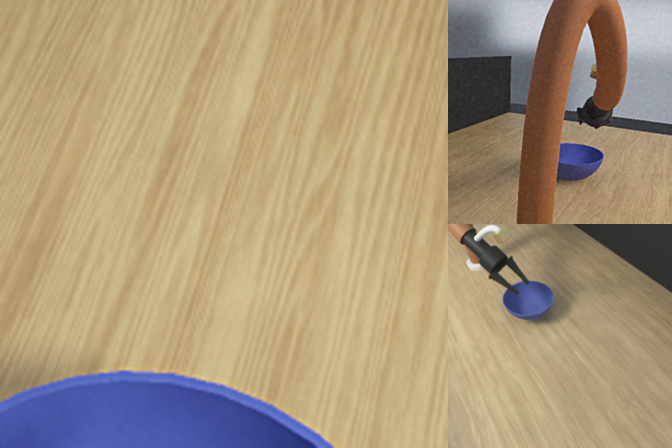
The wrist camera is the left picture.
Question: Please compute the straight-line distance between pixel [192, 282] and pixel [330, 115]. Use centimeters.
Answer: 9.7 centimeters

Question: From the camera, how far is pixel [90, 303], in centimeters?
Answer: 30.2 centimeters

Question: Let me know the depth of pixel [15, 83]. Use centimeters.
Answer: 36.9 centimeters

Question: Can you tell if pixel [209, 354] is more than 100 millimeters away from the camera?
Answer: Yes

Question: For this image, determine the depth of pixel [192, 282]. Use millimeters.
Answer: 303 millimeters

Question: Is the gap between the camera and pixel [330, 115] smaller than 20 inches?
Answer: Yes

